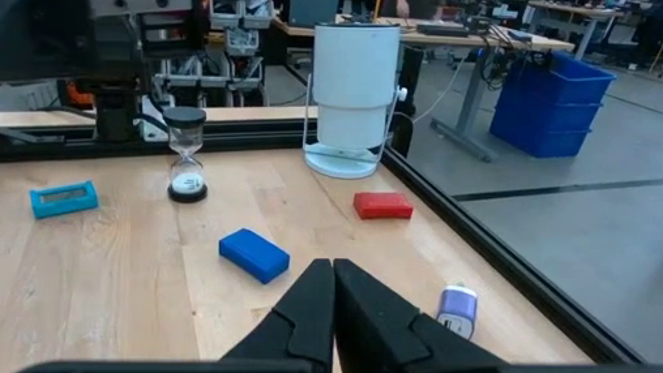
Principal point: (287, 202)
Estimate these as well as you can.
1. Give the small hourglass's coordinates in the camera frame, in millimetres, with axes x right, y down, z forward.
-112, -90, 449
